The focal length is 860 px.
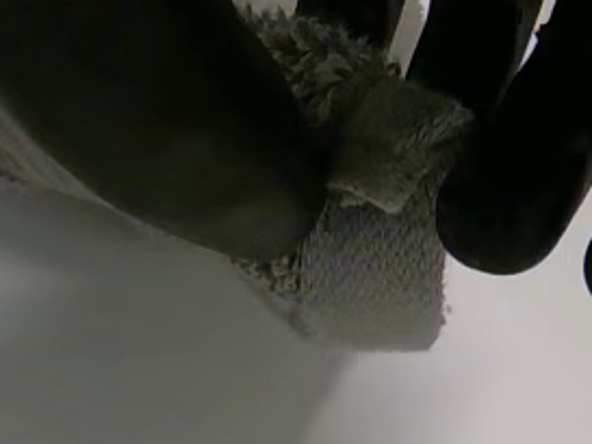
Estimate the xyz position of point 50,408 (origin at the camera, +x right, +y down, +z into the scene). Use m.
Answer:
(-0.050, 0.038, 0.177)

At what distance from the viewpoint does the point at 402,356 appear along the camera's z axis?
0.850 feet

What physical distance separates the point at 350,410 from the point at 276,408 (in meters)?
0.026

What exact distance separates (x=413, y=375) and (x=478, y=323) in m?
0.052

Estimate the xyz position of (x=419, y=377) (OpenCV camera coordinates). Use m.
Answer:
(0.038, 0.048, 0.256)

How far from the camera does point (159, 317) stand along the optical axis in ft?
0.678

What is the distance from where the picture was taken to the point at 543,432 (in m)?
0.280

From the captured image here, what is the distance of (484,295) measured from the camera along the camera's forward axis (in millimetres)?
315

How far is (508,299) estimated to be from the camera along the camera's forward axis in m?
0.324

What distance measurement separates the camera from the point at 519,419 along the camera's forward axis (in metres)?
0.276

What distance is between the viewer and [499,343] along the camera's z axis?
29.9cm

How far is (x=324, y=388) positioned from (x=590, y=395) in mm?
140

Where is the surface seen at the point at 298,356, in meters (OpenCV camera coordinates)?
(0.001, 0.036, 0.228)

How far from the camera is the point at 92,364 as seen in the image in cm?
18.8

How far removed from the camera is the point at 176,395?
7.73 inches

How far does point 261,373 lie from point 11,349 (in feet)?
0.205
